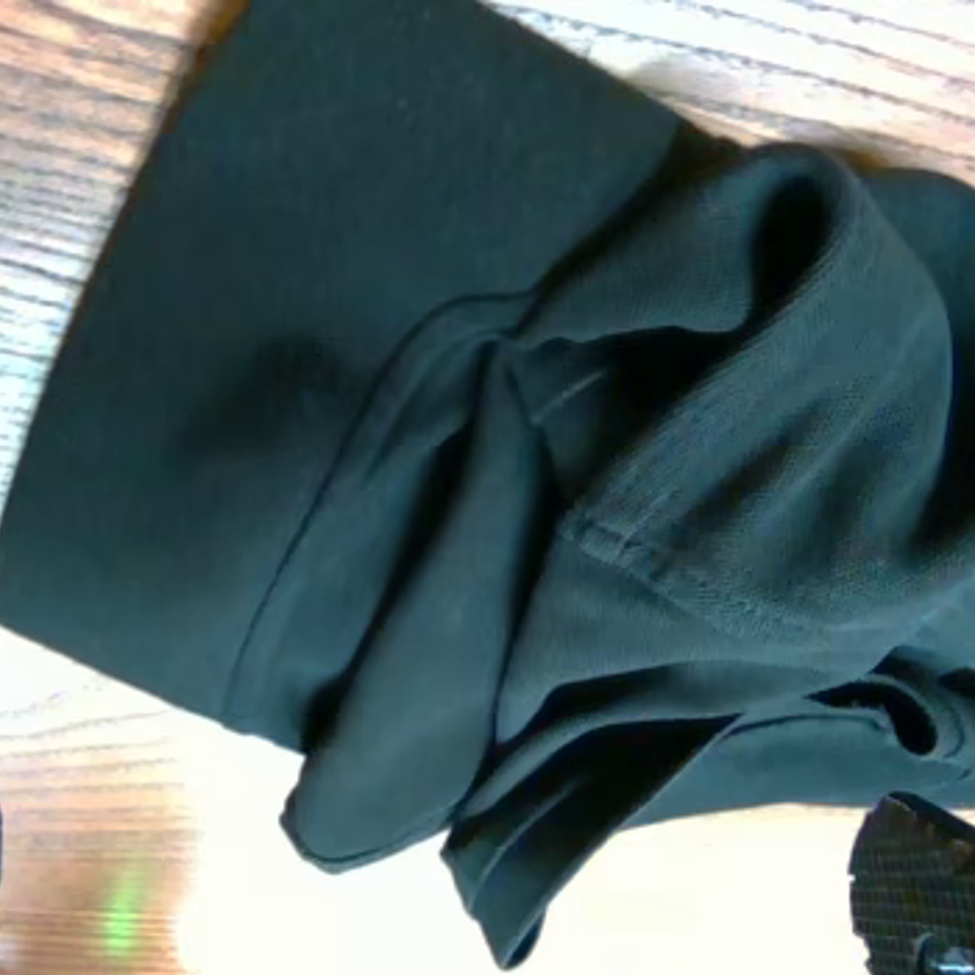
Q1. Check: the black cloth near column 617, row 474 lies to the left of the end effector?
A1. no

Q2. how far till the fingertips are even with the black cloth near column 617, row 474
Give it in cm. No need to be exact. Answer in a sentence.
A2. Only counting the approach direction, the black cloth near column 617, row 474 is forward of the fingertip plane by 8 cm.

